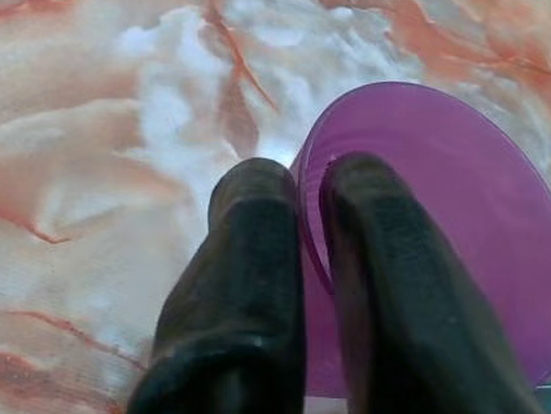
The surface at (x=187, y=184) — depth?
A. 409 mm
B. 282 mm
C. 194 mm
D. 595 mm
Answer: C
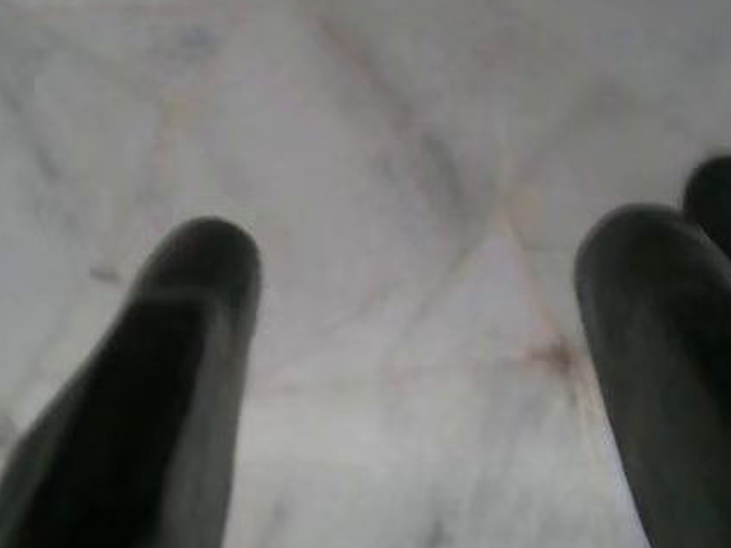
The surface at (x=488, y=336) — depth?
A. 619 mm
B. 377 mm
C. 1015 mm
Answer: A
